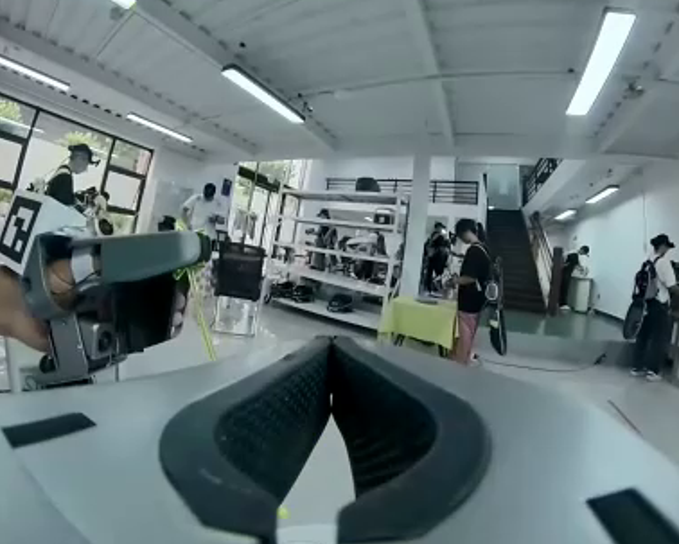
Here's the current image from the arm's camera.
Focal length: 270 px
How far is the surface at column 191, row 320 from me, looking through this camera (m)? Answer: 2.95
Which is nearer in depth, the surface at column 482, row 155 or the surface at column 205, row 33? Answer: surface at column 205, row 33
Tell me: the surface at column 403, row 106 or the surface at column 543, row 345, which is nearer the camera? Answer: surface at column 403, row 106
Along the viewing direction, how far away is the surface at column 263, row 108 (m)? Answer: 3.16
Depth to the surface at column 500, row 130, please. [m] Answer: 2.90
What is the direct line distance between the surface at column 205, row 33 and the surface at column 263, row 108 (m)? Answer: 1.44
